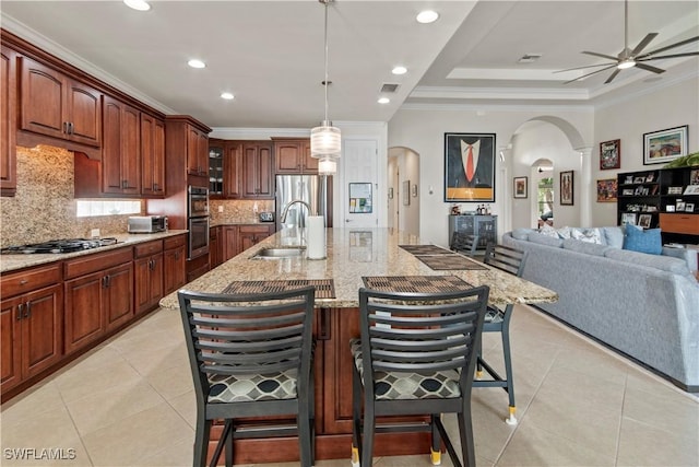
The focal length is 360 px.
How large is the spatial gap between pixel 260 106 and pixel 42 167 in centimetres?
265

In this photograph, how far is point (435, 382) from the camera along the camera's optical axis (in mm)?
1354

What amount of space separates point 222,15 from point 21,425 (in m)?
2.90

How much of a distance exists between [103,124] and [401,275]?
3.44 m

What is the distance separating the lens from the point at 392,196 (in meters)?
11.1

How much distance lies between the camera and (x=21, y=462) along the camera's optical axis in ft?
5.83

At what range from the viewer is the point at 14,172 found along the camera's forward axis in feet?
8.22

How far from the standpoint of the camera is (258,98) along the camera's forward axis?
466cm

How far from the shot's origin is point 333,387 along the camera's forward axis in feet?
5.62

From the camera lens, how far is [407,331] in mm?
1220

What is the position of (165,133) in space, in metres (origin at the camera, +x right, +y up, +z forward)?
(-2.43, 1.31, 4.76)

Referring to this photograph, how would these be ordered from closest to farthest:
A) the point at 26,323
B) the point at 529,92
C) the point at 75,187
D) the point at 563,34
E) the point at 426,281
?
1. the point at 426,281
2. the point at 26,323
3. the point at 75,187
4. the point at 563,34
5. the point at 529,92

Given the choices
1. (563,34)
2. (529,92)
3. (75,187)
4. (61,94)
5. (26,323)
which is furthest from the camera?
(529,92)

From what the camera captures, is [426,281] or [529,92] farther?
[529,92]

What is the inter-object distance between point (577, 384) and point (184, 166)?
4.81m

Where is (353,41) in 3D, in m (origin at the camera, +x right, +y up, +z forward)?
(0.03, 1.61, 3.02)

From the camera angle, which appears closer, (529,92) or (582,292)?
(582,292)

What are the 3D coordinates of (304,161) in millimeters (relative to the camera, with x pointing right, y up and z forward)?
(-760, 1209, 6039)

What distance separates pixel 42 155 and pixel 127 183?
0.84 meters

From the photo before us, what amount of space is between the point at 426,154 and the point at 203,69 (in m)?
4.49

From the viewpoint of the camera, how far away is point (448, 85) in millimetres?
6129

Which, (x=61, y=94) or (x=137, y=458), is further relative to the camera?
(x=61, y=94)

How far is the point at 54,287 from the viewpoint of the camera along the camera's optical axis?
8.44 feet
